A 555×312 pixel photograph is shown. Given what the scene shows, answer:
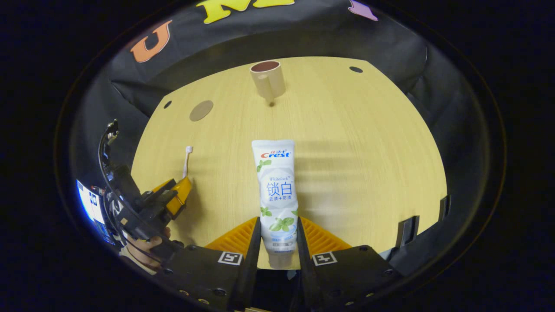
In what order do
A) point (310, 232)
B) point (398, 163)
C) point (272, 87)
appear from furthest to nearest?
point (272, 87)
point (398, 163)
point (310, 232)

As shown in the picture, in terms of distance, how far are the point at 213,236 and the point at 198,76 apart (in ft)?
2.266

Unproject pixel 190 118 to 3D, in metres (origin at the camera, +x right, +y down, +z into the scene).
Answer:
(-0.272, -0.146, 0.353)

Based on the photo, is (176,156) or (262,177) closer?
(262,177)

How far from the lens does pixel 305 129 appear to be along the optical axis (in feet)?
0.871

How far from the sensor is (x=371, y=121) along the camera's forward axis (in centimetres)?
25.0

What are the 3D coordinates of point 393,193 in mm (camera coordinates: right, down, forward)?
(215, 71, 185)

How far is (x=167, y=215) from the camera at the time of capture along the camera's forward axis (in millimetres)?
150

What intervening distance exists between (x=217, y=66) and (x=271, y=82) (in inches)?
14.78

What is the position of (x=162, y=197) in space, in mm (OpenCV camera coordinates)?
(-189, 70, 161)

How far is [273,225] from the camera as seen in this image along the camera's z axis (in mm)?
110

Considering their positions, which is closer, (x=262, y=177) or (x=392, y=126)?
(x=262, y=177)

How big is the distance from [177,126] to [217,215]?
35.0 centimetres

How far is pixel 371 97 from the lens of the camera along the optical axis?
277 mm

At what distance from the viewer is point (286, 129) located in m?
0.273

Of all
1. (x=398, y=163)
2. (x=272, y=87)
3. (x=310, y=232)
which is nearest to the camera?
(x=310, y=232)

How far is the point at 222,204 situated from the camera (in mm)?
231

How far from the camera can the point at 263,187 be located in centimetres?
11.9

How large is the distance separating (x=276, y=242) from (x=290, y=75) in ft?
1.498

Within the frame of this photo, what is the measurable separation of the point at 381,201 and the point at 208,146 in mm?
378

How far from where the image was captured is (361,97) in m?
0.281

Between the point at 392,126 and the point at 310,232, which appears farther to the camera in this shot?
the point at 392,126

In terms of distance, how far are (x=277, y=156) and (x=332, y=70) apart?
43.1 cm
